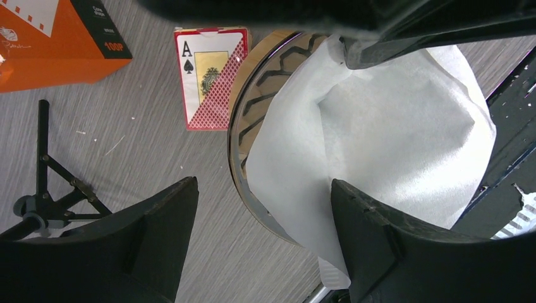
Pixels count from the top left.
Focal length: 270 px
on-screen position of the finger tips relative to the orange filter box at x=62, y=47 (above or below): below
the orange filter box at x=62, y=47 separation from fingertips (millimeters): 172
